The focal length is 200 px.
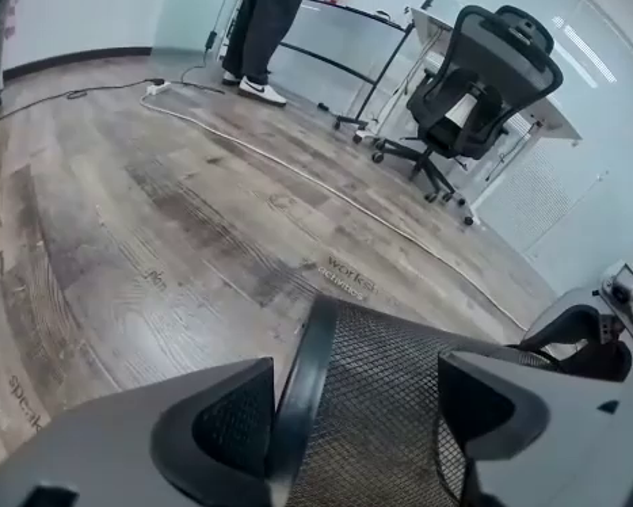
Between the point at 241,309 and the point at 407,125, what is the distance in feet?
5.199

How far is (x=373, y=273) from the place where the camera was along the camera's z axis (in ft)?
1.465

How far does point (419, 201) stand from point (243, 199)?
85.5 cm

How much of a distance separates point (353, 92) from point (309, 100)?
0.419 m

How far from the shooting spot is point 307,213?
50.4 cm

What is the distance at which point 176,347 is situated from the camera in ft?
0.732

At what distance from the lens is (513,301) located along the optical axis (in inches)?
25.34

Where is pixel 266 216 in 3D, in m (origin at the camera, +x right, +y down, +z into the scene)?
(-0.109, -0.080, 0.443)

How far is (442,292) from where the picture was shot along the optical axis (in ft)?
1.623

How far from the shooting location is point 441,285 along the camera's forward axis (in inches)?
20.19

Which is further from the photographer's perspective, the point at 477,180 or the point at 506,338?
the point at 477,180

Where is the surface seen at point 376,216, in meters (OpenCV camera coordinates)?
(0.189, -0.122, 0.630)

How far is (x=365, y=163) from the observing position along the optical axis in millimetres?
985

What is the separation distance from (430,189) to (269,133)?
3.233 feet

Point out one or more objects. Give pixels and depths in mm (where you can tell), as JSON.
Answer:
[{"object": "office chair", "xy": [485, 86], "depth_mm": 566}, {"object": "standing person", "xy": [269, 7]}]

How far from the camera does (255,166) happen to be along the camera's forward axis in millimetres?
569

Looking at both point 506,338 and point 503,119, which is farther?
point 503,119

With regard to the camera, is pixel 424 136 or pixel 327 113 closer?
pixel 424 136
